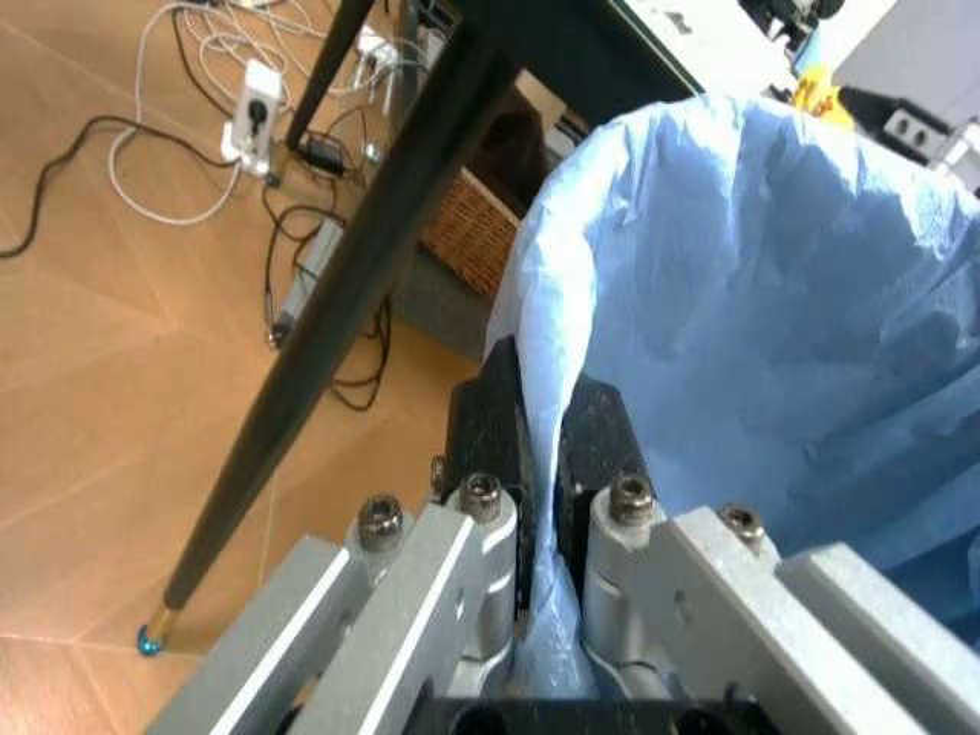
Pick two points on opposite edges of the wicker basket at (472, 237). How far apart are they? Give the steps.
Real size ≈ 17.5 cm
Edges: (449, 265), (502, 204)
Apparent size = √((502 − 449)² + (265 − 204)²) = 81 px
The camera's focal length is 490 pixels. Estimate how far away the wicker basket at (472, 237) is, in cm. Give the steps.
Distance = focal length × real size ÷ apparent size = 490 × 17.5 ÷ 81 = 105.9 cm
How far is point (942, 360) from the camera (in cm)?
18.3
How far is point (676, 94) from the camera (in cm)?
24.5
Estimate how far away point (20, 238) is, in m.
0.755
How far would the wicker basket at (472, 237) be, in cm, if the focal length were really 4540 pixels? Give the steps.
Distance = focal length × real size ÷ apparent size = 4540 × 17.5 ÷ 81 = 980.9 cm
